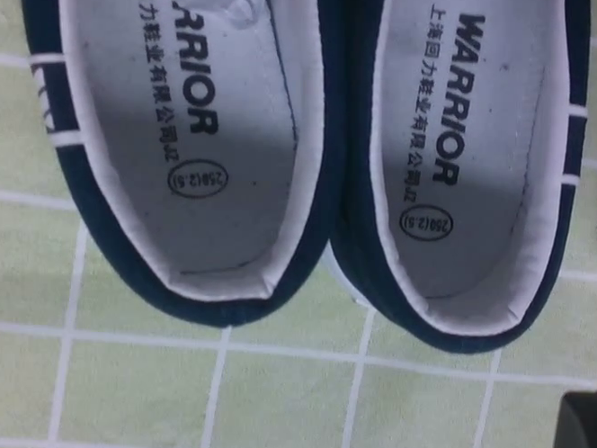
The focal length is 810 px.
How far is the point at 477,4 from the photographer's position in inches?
9.52

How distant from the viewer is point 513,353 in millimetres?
283

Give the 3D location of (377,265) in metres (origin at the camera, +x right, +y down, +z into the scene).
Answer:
(0.019, 0.010, 0.200)

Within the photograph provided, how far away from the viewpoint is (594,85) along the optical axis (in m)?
0.272

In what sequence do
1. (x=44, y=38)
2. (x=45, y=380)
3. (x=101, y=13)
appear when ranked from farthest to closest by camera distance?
1. (x=45, y=380)
2. (x=101, y=13)
3. (x=44, y=38)

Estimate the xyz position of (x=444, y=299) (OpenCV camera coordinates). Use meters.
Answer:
(0.038, 0.020, 0.209)

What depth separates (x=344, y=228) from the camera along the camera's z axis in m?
0.210

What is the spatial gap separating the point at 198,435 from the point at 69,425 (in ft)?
0.134

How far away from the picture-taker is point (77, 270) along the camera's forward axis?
0.253 meters

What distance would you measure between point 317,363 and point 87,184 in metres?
0.117

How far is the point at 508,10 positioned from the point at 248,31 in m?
0.078

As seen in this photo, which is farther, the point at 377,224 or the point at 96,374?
the point at 96,374

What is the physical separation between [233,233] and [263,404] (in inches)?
3.16

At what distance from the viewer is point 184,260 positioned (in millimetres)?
195

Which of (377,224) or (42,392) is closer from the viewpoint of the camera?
(377,224)

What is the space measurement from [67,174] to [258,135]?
0.209 feet

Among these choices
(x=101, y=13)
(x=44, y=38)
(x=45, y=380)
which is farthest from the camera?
(x=45, y=380)

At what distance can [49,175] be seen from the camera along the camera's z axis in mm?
248

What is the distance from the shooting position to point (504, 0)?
24.2 cm

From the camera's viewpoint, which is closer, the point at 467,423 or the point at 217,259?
the point at 217,259

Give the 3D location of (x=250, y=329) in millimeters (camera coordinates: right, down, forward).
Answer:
(-16, 35, 265)

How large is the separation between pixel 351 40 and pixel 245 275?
0.204 ft

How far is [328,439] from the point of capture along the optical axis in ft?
0.906
